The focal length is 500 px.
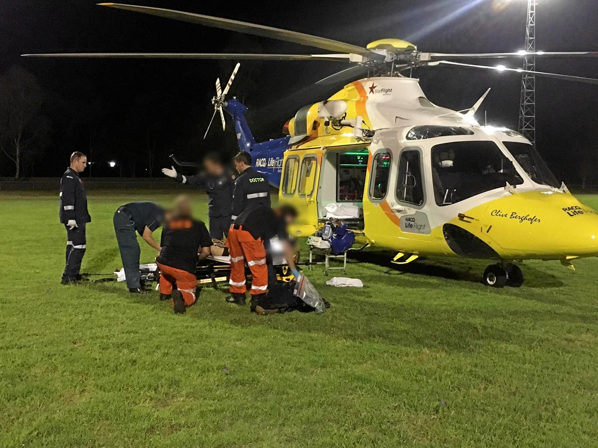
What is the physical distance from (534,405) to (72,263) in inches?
269

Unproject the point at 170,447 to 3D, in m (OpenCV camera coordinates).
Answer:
(-0.84, 1.47, 3.24)

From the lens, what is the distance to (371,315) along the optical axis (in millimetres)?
6316

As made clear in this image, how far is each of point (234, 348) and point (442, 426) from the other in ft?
7.49

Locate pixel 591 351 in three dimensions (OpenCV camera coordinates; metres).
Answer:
(3.05, 1.32, 5.13)

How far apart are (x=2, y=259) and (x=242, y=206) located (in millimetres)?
6327

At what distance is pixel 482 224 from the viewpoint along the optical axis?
6928 mm

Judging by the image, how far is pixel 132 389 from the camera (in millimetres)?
4117

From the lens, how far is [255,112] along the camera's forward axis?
4900 cm

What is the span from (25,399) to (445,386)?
3414 millimetres

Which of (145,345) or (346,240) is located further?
(346,240)

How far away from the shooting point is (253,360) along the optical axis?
474 centimetres

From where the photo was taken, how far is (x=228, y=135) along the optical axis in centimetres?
4890

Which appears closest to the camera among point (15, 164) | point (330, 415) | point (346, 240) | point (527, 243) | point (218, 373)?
point (330, 415)

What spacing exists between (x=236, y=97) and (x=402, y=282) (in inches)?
1665

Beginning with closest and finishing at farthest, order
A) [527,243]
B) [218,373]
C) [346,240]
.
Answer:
[218,373] < [527,243] < [346,240]

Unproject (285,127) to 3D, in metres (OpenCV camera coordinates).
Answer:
(-0.31, -2.23, 11.37)

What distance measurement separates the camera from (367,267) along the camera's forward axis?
31.9ft

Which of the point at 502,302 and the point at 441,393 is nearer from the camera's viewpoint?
the point at 441,393

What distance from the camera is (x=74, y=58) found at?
7883mm

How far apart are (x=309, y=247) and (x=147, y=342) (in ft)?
15.0

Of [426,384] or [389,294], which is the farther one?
[389,294]

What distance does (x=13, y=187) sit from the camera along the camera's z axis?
4570cm
